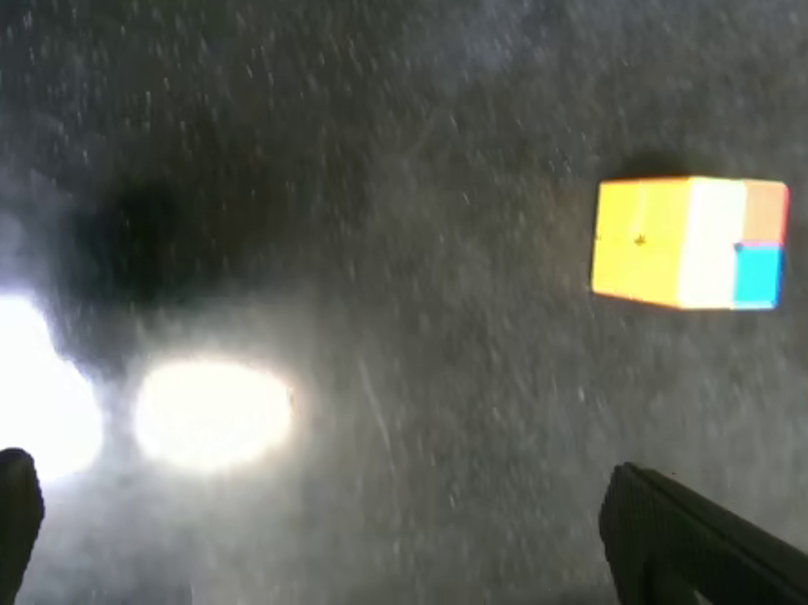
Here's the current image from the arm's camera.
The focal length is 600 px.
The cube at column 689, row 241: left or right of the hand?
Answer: Pretty sure it's right.
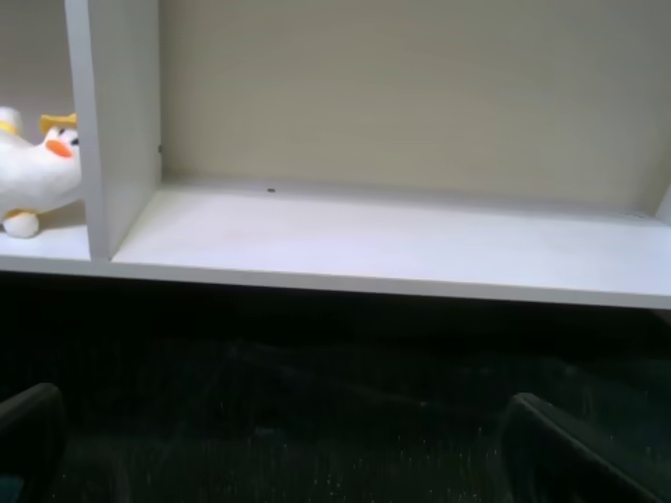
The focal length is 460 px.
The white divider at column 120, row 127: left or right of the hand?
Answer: Pretty sure it's left.
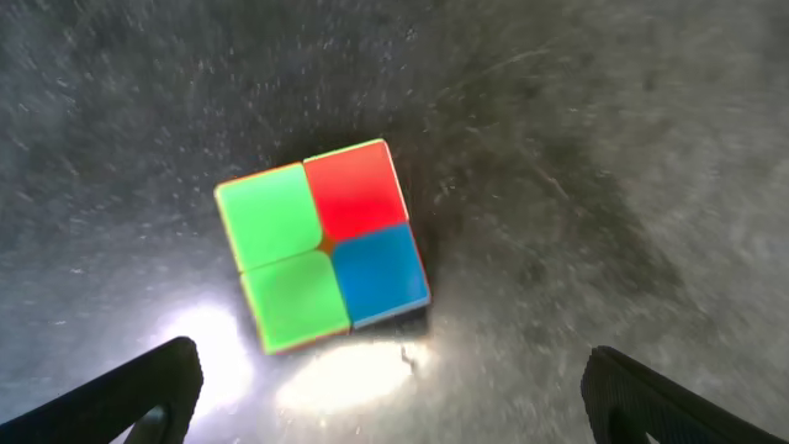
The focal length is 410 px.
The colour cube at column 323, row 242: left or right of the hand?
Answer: Pretty sure it's left.
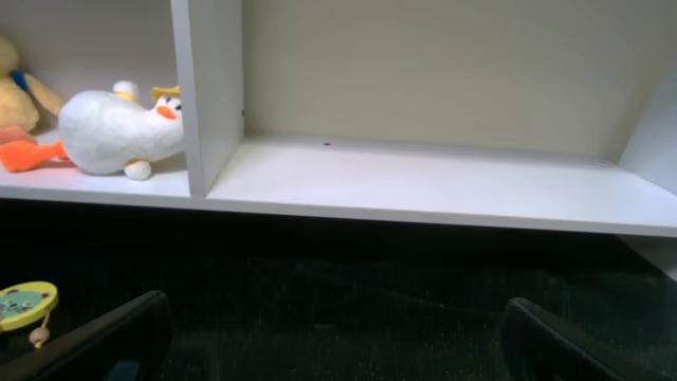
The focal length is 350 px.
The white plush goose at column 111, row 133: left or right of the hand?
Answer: Pretty sure it's left.
